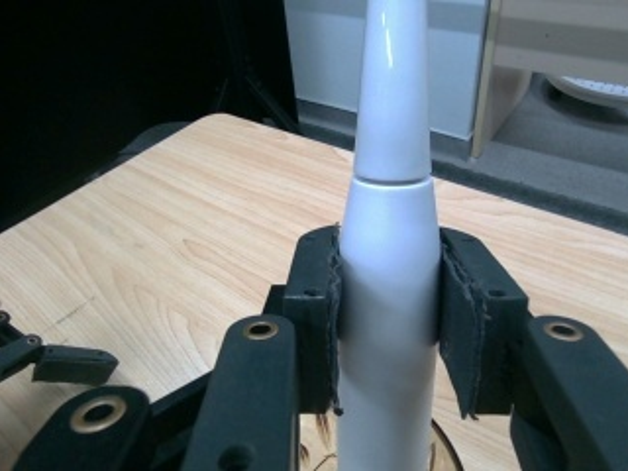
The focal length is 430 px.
[INFO] sensor-to-surface at x=236, y=187 distance: 41.6 centimeters
[INFO] farther target (the surface at x=77, y=279, the surface at x=381, y=175): The surface at x=77, y=279
[INFO] depth to the surface at x=246, y=97: 144.4 centimeters
[INFO] the surface at x=154, y=69 camera depth: 139.4 centimeters
